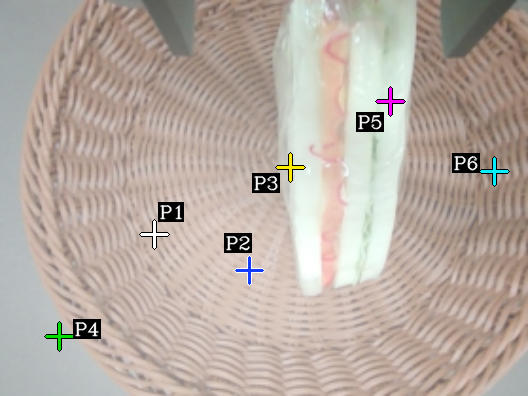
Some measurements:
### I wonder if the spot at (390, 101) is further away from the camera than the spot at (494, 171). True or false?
False

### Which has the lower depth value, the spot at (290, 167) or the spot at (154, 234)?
spot at (290, 167)

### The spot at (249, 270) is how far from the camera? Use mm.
250

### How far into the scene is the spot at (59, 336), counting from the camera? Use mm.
261

